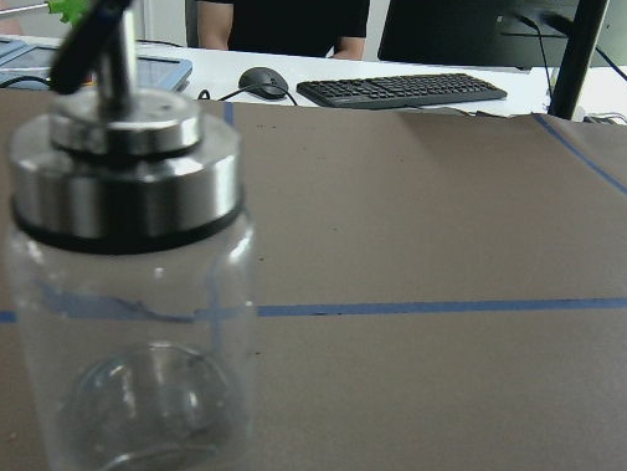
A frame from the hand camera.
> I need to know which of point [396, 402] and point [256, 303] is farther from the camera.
point [256, 303]
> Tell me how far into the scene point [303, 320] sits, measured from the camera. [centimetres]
Around 34.7 centimetres.
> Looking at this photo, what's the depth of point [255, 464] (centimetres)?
About 25.5 centimetres from the camera.
